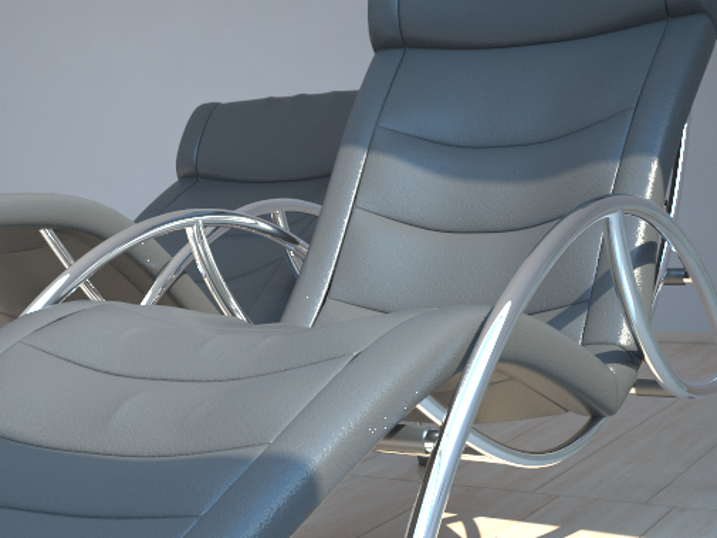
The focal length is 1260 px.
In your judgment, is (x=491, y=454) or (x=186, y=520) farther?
(x=491, y=454)

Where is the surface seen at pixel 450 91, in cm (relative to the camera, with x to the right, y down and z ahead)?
(19, -36, 259)

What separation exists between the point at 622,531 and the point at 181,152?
72.4 inches

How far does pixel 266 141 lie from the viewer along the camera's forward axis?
361cm

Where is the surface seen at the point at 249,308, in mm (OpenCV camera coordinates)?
(-261, 95, 2993)

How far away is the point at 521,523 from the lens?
8.34ft

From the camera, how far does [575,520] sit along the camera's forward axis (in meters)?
2.55

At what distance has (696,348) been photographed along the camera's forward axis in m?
4.77

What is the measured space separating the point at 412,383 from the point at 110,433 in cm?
36

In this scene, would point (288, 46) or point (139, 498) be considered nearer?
point (139, 498)

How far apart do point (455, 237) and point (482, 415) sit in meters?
0.46

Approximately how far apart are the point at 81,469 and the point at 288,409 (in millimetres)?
241

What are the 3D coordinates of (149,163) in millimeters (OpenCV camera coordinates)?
(-1019, -512, 6125)

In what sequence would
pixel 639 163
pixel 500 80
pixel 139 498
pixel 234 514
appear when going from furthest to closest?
pixel 500 80 → pixel 639 163 → pixel 139 498 → pixel 234 514

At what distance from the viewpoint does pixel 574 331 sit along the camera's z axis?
2.11 metres

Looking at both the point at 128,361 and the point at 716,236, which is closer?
the point at 128,361

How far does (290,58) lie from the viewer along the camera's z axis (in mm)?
5681

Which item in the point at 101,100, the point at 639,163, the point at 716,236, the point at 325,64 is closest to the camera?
the point at 639,163

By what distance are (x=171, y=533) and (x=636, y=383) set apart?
135 centimetres

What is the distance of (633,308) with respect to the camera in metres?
1.93

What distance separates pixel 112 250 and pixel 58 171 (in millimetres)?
4563

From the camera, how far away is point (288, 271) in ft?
9.96

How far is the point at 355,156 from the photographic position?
2.55 metres
